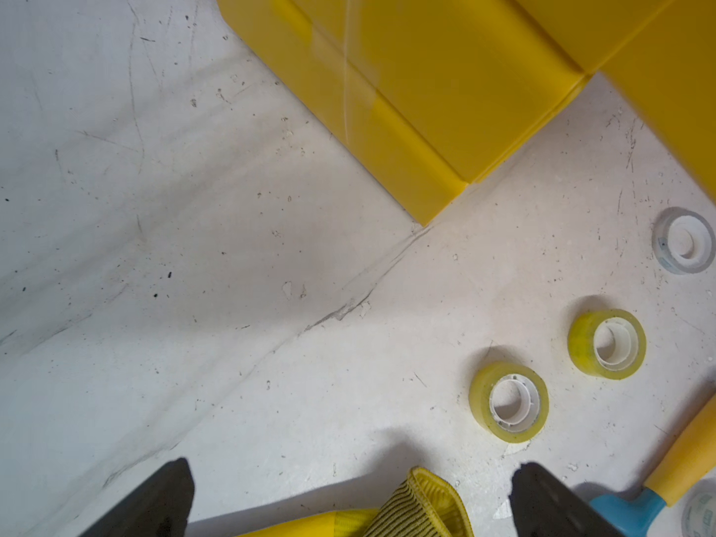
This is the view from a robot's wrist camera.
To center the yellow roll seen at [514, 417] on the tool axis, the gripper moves 11.0 centimeters right and 9.0 centimeters down.
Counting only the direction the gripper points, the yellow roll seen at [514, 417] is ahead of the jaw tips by 10.9 centimeters.
